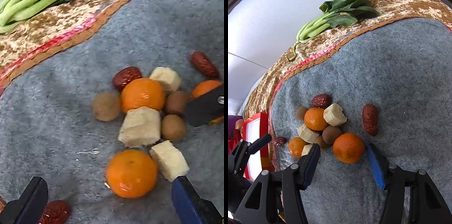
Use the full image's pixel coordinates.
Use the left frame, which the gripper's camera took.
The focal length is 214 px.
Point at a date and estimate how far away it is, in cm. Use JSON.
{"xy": [53, 217], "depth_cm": 13.1}
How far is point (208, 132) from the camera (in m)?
0.160
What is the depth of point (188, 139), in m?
0.161
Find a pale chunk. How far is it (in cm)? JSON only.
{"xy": [169, 161], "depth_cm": 14.3}
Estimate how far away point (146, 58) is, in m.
0.201
